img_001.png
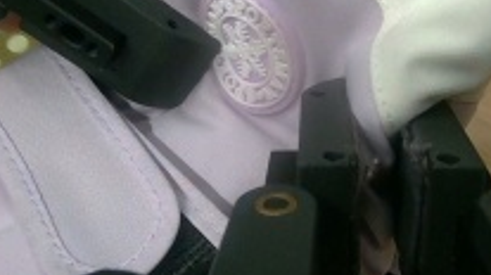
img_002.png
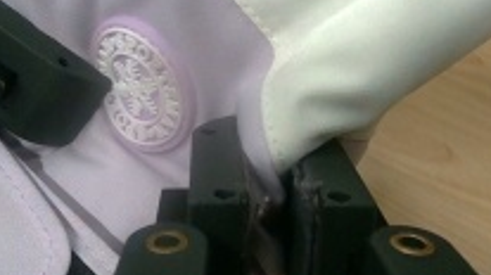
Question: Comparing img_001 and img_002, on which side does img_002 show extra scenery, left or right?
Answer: right

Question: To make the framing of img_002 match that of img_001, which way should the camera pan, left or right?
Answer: left

